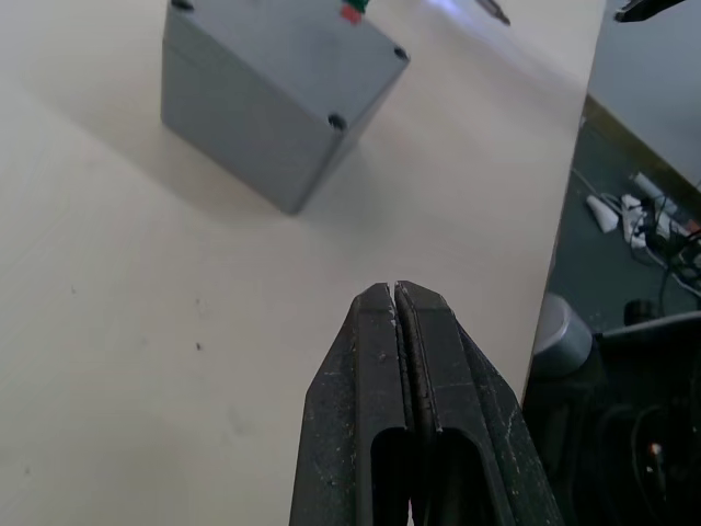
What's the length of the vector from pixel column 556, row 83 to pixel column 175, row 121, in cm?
Looks like 30.4 centimeters.
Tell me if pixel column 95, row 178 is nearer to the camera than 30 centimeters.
Yes.
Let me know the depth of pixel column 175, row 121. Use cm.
Approximately 17.4 centimeters.
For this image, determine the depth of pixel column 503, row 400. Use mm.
Pixel column 503, row 400 sits about 63 millimeters away.
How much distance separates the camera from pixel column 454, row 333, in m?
Around 0.071 meters.
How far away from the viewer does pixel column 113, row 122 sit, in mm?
Maybe 170 millimeters.
